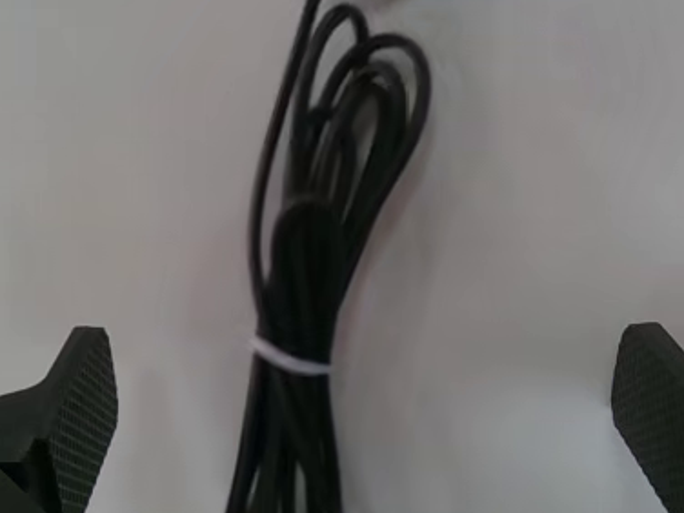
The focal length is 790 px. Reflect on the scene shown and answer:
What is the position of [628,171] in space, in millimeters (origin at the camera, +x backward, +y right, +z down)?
(-158, 56, -16)

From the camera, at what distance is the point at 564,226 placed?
0.529 feet

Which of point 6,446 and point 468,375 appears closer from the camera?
point 6,446

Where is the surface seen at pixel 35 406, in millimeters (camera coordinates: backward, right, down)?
(-123, -49, 24)

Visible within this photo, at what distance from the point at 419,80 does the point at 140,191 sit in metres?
0.065

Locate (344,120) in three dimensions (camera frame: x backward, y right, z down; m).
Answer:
(-0.162, 0.000, -0.027)

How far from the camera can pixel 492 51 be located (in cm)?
16.1

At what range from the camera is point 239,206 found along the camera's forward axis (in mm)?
171

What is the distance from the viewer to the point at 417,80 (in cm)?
16.1

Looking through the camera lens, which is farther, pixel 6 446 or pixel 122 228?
pixel 122 228

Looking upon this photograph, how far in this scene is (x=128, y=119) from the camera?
0.570 feet

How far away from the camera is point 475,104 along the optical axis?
16.2 cm

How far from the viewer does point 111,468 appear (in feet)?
0.598

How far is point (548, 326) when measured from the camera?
164 mm

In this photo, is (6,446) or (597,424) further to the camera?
(597,424)

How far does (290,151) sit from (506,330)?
58 millimetres

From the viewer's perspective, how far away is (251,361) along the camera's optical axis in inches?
6.67

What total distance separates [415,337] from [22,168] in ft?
0.317

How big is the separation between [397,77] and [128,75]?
5.9cm

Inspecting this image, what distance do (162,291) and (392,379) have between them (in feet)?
0.178

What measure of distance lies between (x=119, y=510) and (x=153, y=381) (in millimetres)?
34
